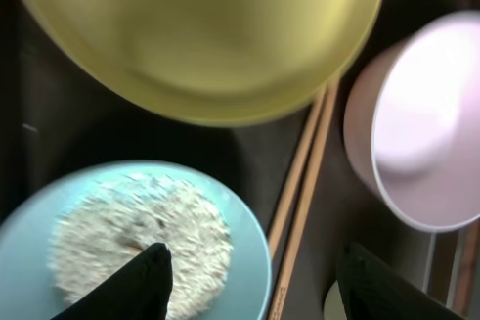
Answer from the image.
Input: distance camera the light blue bowl at (18, 297)
Measure in mm. Roughly is fine.
Output: 137 mm
Input: distance camera the pink bowl at (441, 113)
Measure in mm. Roughly is fine.
Output: 223 mm
Input: In the hand cam, gripper up or down to aim squarely at the light blue bowl at (18, 297)?
Output: down
Input: Before grasping the pink bowl at (441, 113), should you move the gripper right?
Output: yes
